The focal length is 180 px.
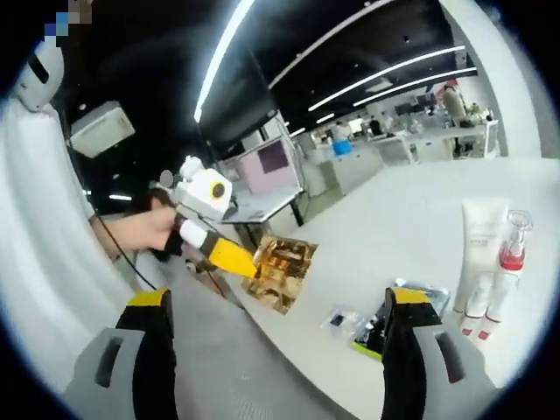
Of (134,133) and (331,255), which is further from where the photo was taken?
(134,133)

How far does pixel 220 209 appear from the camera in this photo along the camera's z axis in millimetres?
268

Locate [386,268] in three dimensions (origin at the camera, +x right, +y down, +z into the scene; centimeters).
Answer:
(23.0, 12.2, 33.0)

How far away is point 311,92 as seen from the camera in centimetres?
390.3

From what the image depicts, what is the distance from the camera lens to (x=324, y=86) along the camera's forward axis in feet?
12.07

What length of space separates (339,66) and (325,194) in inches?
113.44

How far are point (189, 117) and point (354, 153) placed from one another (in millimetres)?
3009

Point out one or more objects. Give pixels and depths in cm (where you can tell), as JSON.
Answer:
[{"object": "clear bottle", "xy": [510, 249]}, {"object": "white tube", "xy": [479, 254]}, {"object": "gold pouch", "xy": [280, 271], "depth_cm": 15.2}]

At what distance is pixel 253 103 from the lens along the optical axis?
1.926 feet

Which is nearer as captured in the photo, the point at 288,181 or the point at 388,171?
the point at 288,181

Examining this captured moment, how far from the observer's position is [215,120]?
869mm

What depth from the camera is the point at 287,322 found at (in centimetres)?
31.0

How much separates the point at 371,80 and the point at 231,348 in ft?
17.44

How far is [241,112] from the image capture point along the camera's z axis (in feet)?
2.17

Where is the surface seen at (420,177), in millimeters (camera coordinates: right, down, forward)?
(687, -160, 685)

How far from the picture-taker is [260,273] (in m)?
0.17

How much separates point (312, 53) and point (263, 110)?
3.29 metres

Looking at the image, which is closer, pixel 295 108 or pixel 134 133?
pixel 134 133
